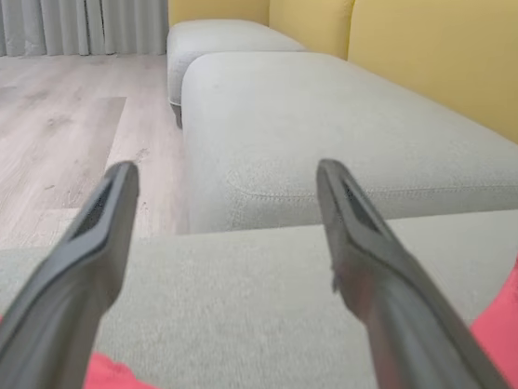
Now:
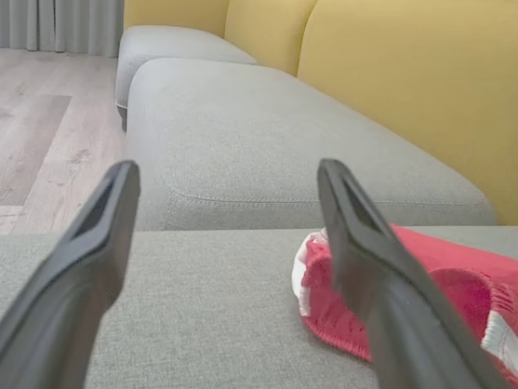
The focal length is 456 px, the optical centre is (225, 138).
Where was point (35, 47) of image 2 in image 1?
[87, 52]
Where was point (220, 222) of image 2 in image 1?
[286, 218]
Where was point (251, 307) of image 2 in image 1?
[330, 305]
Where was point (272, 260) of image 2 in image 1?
hidden
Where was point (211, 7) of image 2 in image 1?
out of view
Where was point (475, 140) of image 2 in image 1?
out of view
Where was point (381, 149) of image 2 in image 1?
[444, 132]
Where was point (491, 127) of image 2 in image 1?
out of view
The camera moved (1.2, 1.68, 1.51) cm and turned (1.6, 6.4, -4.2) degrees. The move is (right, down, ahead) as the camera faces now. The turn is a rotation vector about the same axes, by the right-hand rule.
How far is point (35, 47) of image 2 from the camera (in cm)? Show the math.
In image 1: (87, 52)
Lens distortion: small
Corrected for the turn = (87, 52) rotated by (-1.6, -6.4, 4.2) degrees = (37, 50)
Shift in y = 50 - 47 = 3 px, too small to triangulate
Estimated depth ≈ 343.1 cm
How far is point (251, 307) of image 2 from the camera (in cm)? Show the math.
In image 1: (330, 305)
Lens distortion: small
Corrected for the turn = (330, 305) rotated by (-1.6, -6.4, 4.2) degrees = (266, 322)
Shift in x = 266 - 251 = 15 px
Pixels from centre = 266 - 225 = 41 px
Depth = (focal length × move right - pixels from centre × move ahead) / shift = (456 × 1.2 - 41 × 1.51) / 15 = (547.2 - 61.91) / 15 = 485.29 / 15 = 32.4 cm
